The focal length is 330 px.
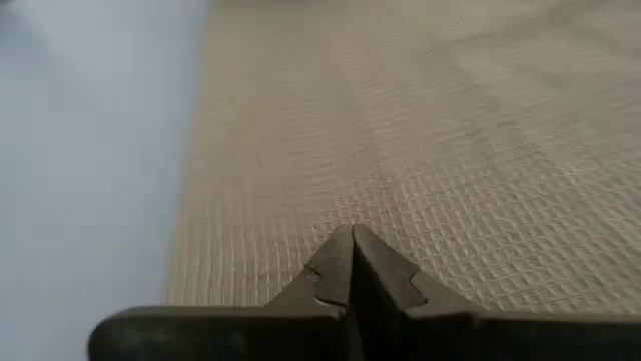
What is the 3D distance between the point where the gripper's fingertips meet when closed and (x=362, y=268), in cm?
2.5

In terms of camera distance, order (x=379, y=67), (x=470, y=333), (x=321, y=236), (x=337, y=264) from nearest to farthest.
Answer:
(x=470, y=333) < (x=337, y=264) < (x=321, y=236) < (x=379, y=67)

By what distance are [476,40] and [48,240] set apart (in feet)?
0.71

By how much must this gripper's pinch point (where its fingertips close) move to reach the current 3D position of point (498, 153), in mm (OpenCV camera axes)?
(55, -29, 11)

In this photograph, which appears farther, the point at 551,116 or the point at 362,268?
the point at 551,116

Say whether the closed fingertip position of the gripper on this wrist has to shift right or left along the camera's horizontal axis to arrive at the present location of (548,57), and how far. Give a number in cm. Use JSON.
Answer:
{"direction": "right", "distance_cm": 9.1}

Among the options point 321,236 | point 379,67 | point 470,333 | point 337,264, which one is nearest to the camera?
point 470,333

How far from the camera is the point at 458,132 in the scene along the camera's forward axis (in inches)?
5.10

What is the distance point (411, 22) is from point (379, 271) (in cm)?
15.8

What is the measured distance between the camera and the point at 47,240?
13.8cm

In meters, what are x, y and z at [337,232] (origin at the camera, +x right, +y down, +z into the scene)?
(0.005, 0.015, 0.098)

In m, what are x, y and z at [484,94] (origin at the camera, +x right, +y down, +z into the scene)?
(0.070, -0.038, 0.139)

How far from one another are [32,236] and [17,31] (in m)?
0.20

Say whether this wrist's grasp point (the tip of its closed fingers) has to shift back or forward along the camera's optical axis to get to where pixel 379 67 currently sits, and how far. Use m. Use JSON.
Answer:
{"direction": "forward", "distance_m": 0.055}

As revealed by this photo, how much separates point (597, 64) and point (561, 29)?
0.095 ft

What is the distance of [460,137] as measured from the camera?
0.13m

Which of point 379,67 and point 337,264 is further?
point 379,67

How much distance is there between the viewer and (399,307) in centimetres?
6.0

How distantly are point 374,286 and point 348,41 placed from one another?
0.491 feet

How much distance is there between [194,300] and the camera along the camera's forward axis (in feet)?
0.37

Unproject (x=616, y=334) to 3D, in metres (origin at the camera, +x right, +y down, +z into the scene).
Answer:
(0.032, 0.017, 0.035)

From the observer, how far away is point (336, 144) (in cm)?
14.0

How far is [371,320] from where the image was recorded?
79 mm

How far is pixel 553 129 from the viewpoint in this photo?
0.12 metres

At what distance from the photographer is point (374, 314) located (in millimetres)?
76

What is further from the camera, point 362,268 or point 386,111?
point 386,111

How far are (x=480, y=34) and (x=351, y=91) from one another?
0.238 ft
